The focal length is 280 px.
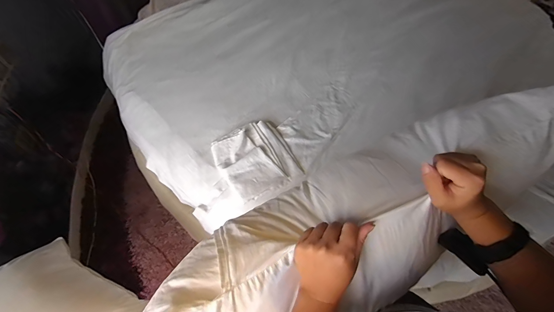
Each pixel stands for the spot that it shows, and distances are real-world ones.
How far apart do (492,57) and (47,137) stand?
2232mm

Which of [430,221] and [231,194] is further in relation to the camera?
[231,194]

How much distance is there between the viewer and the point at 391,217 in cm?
37.9

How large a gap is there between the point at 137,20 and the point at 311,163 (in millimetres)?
1080

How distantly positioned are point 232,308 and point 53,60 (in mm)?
1455

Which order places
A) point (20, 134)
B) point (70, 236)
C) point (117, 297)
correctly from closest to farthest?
point (117, 297), point (20, 134), point (70, 236)

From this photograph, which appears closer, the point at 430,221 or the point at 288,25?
the point at 430,221

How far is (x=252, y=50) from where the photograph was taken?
3.918ft

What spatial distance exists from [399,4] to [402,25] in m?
0.120

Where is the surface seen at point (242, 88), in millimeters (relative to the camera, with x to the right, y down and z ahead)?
(-134, -265, 1101)

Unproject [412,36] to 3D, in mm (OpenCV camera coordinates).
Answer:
(841, -738, 1752)

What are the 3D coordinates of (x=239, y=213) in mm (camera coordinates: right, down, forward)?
(-114, 174, 853)

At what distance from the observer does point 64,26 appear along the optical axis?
1306 millimetres

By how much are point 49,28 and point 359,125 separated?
1391 millimetres

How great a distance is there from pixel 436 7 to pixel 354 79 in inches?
36.14

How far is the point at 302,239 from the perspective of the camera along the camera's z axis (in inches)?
14.95

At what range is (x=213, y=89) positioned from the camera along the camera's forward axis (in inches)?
41.86

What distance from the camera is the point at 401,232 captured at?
38.9 centimetres

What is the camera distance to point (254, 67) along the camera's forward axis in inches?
45.60

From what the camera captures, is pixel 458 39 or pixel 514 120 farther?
pixel 458 39

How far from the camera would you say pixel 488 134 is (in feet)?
1.378

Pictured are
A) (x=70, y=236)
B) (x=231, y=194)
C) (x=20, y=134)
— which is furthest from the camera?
(x=70, y=236)

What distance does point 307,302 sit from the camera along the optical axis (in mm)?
359
